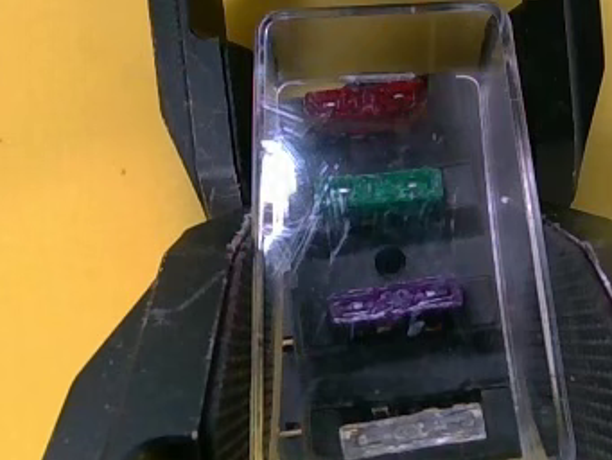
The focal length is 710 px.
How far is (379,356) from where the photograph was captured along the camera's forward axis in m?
0.097

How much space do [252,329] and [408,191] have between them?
0.030m

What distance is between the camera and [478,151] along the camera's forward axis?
105 millimetres

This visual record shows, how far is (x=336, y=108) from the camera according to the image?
10.8 centimetres

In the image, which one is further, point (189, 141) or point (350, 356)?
point (189, 141)

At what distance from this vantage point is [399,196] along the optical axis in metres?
0.102

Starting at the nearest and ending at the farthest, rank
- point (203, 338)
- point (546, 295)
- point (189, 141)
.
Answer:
point (203, 338) < point (546, 295) < point (189, 141)

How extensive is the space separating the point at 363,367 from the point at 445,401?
0.012 m

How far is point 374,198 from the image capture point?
102 mm

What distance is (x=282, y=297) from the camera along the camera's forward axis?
3.94 inches

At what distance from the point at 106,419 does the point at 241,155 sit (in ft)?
0.235

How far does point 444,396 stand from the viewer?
94mm

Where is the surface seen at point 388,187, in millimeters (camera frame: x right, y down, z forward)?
(12, -6, 102)

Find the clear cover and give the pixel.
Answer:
(521, 333)

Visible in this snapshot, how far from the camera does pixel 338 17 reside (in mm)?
106

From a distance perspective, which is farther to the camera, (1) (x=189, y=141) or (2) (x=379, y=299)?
(1) (x=189, y=141)

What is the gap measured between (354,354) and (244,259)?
2.3 cm

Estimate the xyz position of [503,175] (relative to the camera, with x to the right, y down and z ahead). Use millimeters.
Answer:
(29, -8, 102)
